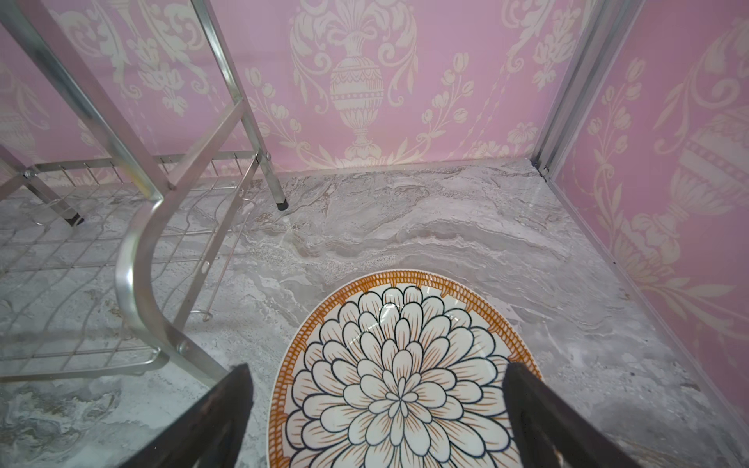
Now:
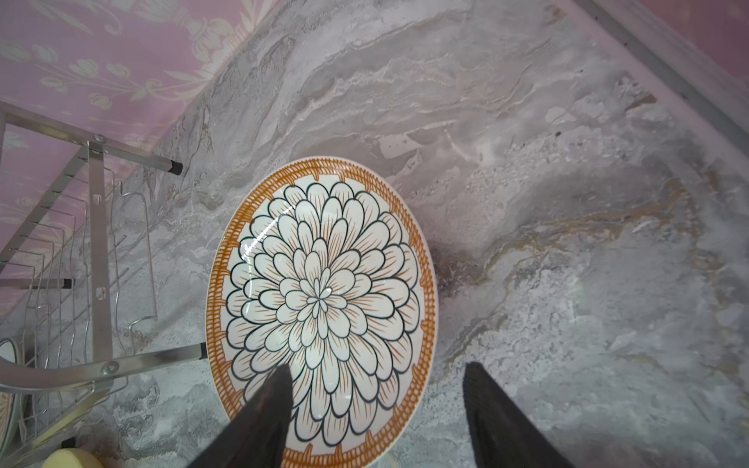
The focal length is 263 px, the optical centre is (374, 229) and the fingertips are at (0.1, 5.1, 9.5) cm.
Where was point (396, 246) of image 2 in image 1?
[500, 390]
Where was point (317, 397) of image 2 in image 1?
out of view
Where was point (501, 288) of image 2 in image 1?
out of view
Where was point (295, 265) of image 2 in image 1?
[383, 353]
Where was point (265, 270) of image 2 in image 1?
[350, 340]
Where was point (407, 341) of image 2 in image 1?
out of view
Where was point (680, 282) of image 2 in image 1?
out of view
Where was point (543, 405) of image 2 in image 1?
out of view
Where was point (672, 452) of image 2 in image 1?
out of view
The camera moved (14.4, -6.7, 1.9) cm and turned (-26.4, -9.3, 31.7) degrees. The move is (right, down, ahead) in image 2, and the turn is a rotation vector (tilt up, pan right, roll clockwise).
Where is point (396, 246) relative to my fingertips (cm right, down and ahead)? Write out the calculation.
Match in image 1: (500, 390)
Lens distortion: small
With the camera's turn undone = (500, 390) rotated by (26.4, 9.3, -31.7) degrees = (576, 169)
Shift in x = 576 - 396 = 180 px
Pixels from centre = 576 - 374 = 202 px
Depth = (focal length * move right - pixels from centre * move ahead) / shift = (263 * 14.4 - 202 * 1.9) / 180 = (3787.2 - 383.8) / 180 = 3403.4 / 180 = 18.9 cm
Right of the camera = (x - centre x) * depth / focal length = (396 - 374) * 18.9 / 263 = 1.6 cm
Down from the camera = (y - centre y) * depth / focal length = (246 - 229) * 18.9 / 263 = 1.2 cm
Offset = (right, down, depth) - fingertips = (1.6, 1.2, 18.9) - (0.1, 5.1, 9.5) = (1.5, -3.9, 9.4) cm
Between the fingers? no
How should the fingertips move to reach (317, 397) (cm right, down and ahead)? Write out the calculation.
Match in image 1: out of view, so can't triangulate
Depth ≈ 20.8 cm
Right of the camera ≈ -4.6 cm
Down from the camera ≈ 12.5 cm
Offset = (right, down, depth) - fingertips = (-4.6, 12.5, 20.8) - (0.1, 5.1, 9.5) = (-4.7, 7.4, 11.3) cm
Between the fingers? no
